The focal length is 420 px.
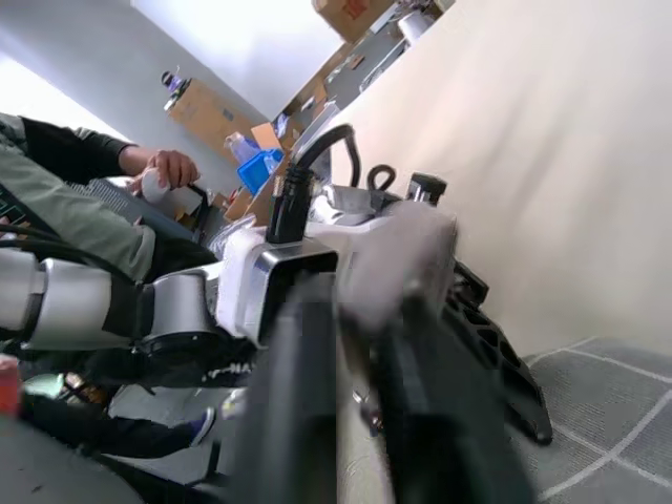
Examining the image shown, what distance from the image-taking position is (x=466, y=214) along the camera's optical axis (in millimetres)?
305

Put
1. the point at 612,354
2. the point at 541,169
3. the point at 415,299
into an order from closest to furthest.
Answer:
the point at 415,299
the point at 612,354
the point at 541,169

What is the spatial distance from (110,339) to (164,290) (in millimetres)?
54

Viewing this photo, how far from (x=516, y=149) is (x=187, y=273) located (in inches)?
9.89

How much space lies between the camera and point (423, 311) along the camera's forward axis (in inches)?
3.06

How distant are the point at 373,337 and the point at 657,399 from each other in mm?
110

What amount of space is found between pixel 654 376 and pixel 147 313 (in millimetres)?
269

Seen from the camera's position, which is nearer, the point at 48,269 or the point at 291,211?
the point at 291,211

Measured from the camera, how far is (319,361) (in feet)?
0.212

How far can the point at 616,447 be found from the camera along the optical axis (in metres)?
0.124

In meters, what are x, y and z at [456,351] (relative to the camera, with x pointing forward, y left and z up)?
(0.072, -0.022, -0.017)

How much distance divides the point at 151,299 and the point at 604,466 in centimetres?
25.8

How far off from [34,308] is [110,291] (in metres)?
0.044

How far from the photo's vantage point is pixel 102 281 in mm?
284

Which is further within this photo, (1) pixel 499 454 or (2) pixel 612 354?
(2) pixel 612 354

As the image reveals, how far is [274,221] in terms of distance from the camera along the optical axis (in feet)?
0.549

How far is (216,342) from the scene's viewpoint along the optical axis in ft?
0.871

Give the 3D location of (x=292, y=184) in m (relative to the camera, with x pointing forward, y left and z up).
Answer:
(0.162, 0.015, 0.026)

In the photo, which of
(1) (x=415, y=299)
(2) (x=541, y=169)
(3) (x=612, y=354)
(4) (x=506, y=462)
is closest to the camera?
(4) (x=506, y=462)

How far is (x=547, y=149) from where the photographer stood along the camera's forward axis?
10.73 inches

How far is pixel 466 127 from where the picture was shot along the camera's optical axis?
371 mm

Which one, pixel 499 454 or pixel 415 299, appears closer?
pixel 499 454

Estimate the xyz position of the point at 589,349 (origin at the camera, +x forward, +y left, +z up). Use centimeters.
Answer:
(15.6, -9.8, -3.7)
